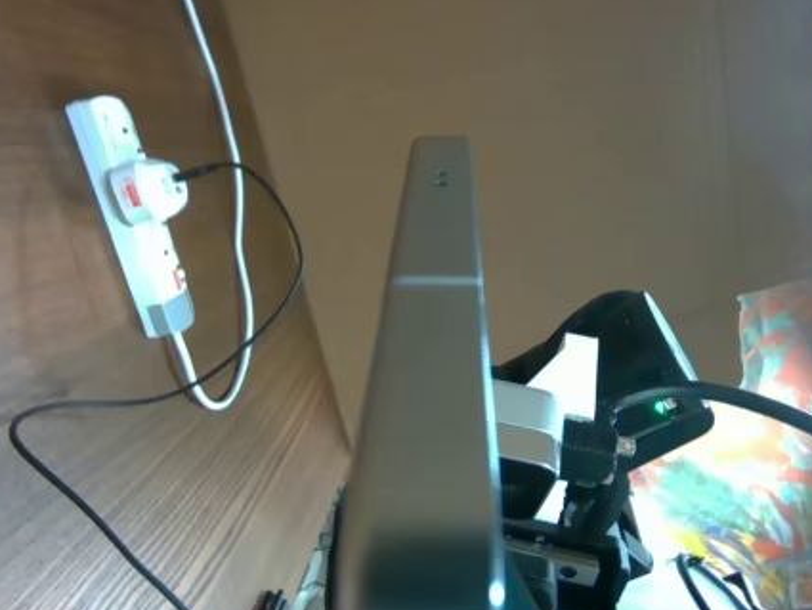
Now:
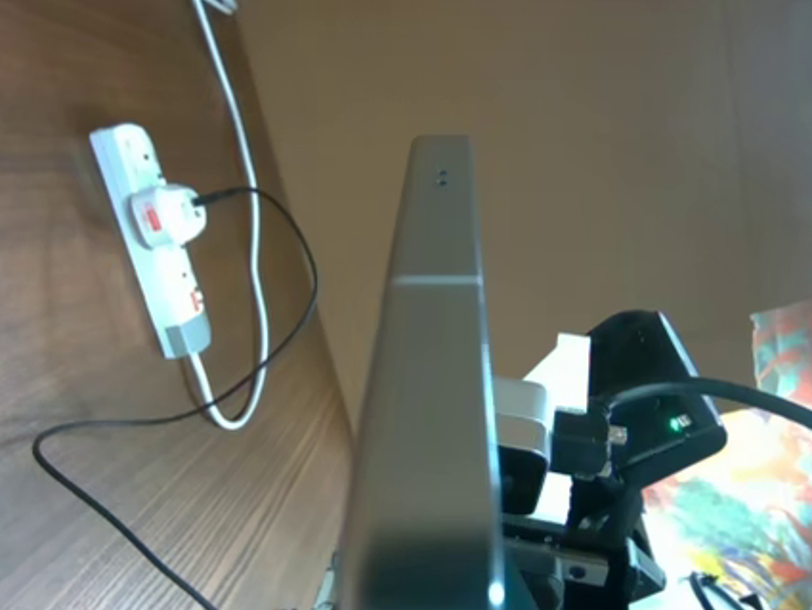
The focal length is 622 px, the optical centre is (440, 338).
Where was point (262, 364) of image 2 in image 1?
[247, 342]
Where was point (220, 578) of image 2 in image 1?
[204, 560]
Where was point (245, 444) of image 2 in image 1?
[230, 425]
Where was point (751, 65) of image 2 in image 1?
[743, 44]
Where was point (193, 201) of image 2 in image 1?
[174, 177]
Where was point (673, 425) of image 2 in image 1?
[658, 408]
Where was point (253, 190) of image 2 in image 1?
[236, 165]
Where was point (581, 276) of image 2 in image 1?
[570, 256]
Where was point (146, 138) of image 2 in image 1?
[124, 111]
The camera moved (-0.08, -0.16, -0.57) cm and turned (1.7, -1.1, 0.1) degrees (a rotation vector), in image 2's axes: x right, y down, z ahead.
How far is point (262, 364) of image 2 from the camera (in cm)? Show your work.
Match in image 1: (247, 342)
Lens distortion: small
Without the rotation = (247, 342) rotated by (-1.7, 1.1, -0.1) degrees = (260, 361)
Disparity in y = 361 - 364 = -3 px, too small to triangulate
Depth by eye ≈ 74.0 cm
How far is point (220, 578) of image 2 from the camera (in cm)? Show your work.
Match in image 1: (204, 560)
Lens distortion: small
Without the rotation = (204, 560) rotated by (-1.7, 1.1, -0.1) degrees = (215, 580)
Disparity in x = 215 - 220 = -5 px, too small to triangulate
Depth by eye ≈ 58.0 cm
